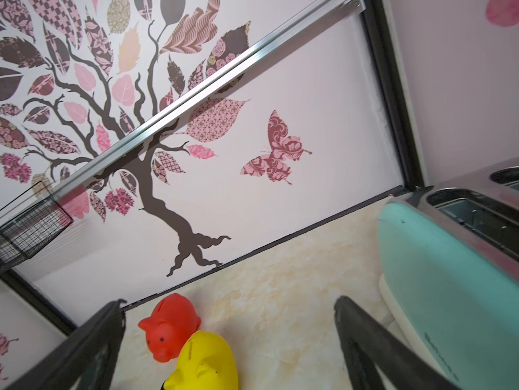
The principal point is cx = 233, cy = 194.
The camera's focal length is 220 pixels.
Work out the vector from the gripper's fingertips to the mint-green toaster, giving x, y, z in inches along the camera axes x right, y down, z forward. (8.0, -0.6, 3.6)
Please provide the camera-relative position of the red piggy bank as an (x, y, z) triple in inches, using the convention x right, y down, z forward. (-4.4, 10.2, 17.9)
